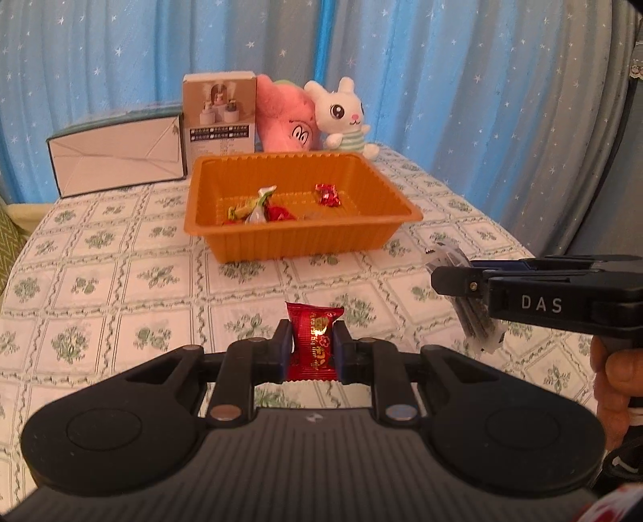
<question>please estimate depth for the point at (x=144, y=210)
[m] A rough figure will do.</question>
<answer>0.42</answer>
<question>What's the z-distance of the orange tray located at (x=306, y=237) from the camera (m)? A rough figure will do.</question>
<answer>0.34</answer>
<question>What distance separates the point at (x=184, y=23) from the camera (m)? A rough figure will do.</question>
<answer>0.58</answer>
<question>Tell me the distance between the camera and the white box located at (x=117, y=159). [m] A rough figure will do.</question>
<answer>0.44</answer>
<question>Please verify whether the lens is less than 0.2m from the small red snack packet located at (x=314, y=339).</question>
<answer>yep</answer>
